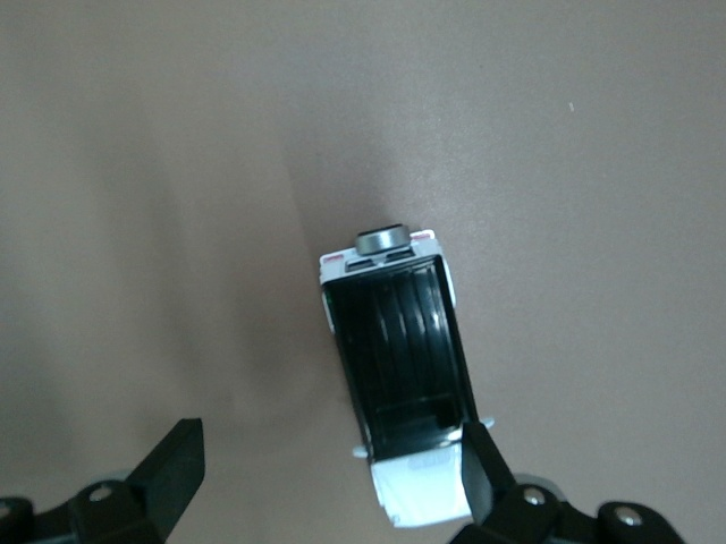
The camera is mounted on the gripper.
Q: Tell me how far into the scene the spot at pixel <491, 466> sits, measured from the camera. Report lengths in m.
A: 0.119
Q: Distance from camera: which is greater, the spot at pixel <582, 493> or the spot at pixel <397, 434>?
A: spot at pixel <582, 493>
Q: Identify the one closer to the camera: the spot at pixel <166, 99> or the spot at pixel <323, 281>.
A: spot at pixel <323, 281>
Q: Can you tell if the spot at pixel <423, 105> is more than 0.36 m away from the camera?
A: no
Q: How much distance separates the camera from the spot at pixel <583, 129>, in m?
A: 0.195
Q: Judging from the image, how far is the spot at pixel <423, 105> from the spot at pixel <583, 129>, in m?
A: 0.073
